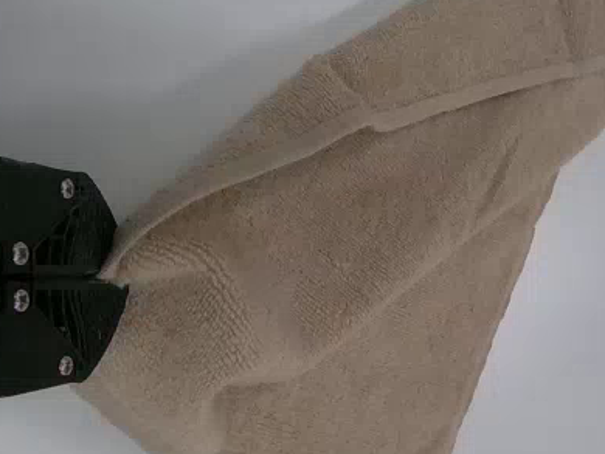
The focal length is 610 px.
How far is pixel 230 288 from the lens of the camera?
0.270 meters

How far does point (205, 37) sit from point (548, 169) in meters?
0.238

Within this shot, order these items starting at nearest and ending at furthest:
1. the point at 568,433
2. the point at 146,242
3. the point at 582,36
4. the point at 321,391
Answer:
1. the point at 146,242
2. the point at 321,391
3. the point at 582,36
4. the point at 568,433

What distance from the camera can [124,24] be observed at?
0.260 metres

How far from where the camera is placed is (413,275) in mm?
330

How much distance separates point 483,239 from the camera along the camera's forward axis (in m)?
0.373

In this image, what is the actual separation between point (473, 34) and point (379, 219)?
121mm

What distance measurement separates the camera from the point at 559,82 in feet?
1.284

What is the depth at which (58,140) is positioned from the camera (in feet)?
0.826

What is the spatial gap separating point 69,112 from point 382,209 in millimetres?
155

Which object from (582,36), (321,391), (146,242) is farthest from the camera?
(582,36)

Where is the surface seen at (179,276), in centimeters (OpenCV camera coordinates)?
(-5.2, 2.1, 25.9)

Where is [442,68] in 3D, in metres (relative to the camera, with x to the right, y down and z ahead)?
(0.076, -0.086, 0.335)

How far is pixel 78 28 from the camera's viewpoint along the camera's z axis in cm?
25.1

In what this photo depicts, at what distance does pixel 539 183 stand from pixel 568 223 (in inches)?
2.52

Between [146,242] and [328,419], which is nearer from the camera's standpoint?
[146,242]

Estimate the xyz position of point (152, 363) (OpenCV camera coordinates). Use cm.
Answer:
(-6.3, 5.8, 25.7)

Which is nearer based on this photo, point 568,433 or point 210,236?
point 210,236

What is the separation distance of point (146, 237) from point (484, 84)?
21.2cm

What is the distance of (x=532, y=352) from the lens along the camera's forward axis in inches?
17.03

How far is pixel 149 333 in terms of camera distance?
0.256 meters

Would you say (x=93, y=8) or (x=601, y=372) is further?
(x=601, y=372)

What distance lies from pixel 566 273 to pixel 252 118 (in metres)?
0.280
